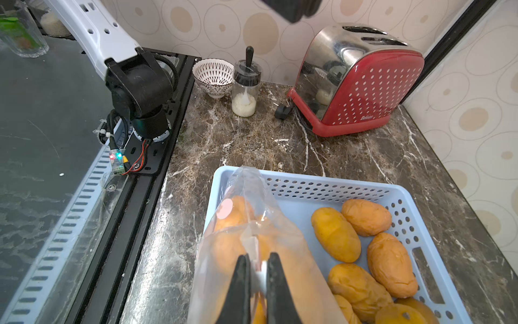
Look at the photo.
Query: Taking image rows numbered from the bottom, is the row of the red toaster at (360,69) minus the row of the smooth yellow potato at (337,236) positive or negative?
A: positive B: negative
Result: A: positive
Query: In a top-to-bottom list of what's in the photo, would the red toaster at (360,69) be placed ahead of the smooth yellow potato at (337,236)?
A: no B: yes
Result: B: yes
